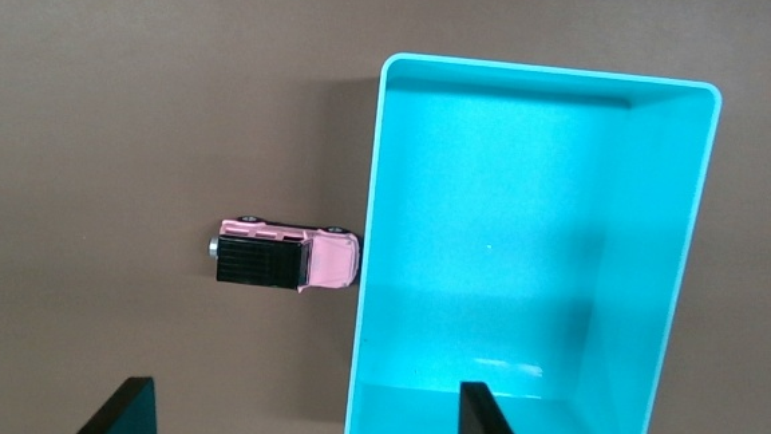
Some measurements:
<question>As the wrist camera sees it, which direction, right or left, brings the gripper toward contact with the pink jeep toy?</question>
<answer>left</answer>
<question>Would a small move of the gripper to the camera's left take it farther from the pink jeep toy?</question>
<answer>no</answer>
